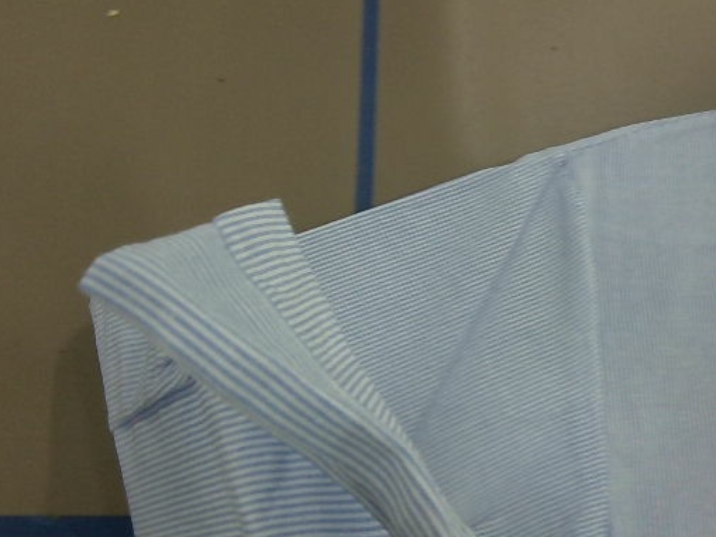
Which one is closer to the lens, the spot at pixel (546, 199) or the spot at pixel (496, 530), in this image?
Answer: spot at pixel (496, 530)
Compare the spot at pixel (612, 533) with the spot at pixel (357, 151): which one is closer to the camera?
Answer: spot at pixel (612, 533)
Taking 840 mm as the threshold, is the spot at pixel (65, 90) beyond it from the camera?
Answer: no
Distance between the spot at pixel (357, 151) and the spot at pixel (612, 533) please
Use millimeters. Leave out the unit.
Answer: 242
Which one is more distant from the lens: the spot at pixel (698, 37) or the spot at pixel (685, 384)?
Answer: spot at pixel (698, 37)
